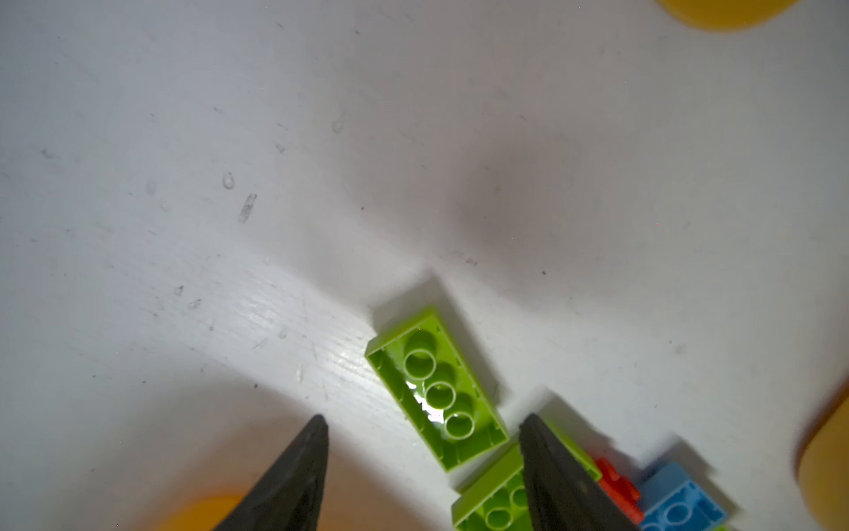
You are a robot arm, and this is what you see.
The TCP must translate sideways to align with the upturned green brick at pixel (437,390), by 0.3 inches to the right.
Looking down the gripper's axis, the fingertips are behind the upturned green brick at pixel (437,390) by 1.1 inches.
